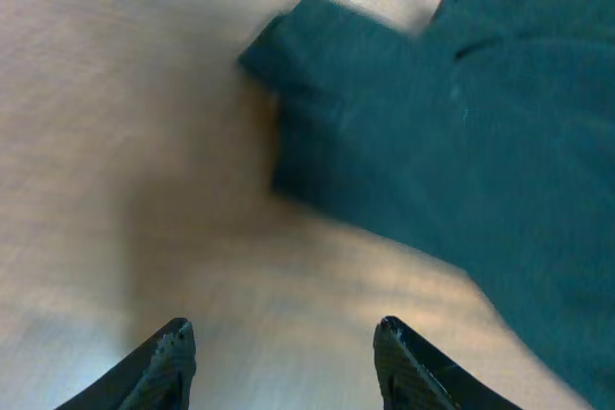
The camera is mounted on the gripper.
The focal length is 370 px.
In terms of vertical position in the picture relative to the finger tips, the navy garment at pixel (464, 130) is further up.
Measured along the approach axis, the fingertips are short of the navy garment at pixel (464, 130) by 5 in.
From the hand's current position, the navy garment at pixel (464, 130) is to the right.
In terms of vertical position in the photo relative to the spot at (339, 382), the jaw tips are further up.
